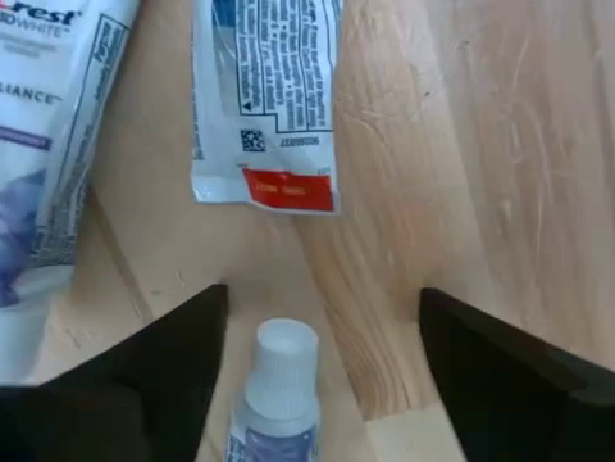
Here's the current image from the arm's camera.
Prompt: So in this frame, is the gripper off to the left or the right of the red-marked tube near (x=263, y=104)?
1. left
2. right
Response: 2

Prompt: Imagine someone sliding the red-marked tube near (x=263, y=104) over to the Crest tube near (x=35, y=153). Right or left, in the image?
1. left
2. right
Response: 1

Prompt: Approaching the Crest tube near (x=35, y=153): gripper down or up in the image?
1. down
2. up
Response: 2

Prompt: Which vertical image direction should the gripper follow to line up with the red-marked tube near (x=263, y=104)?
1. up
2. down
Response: 1

